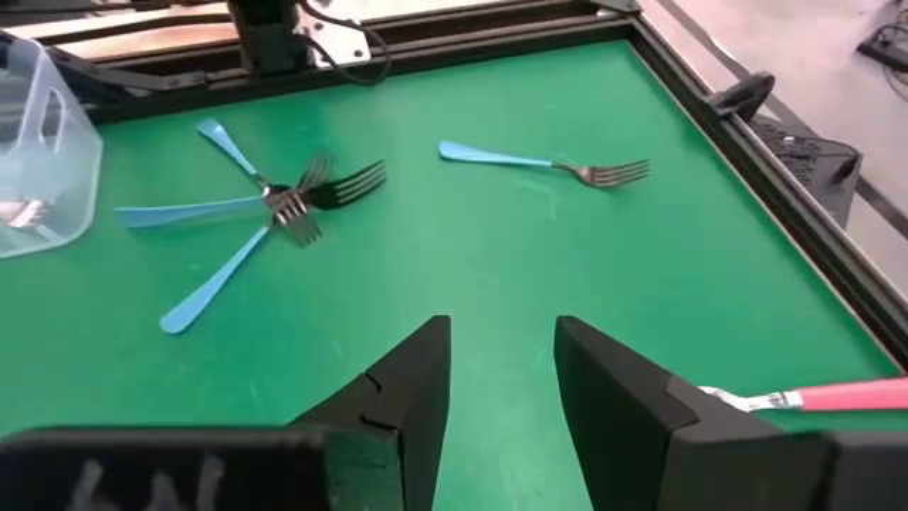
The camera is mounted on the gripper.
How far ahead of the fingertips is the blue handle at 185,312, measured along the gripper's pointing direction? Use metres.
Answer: About 0.179 m.
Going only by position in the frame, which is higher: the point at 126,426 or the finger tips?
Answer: The finger tips.
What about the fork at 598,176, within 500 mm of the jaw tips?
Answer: Yep.
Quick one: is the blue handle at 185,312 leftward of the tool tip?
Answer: Yep.
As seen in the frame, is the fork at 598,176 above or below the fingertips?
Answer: Above.
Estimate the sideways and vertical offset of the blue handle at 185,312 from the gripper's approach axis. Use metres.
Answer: 0.196 m to the left, 0.088 m down.
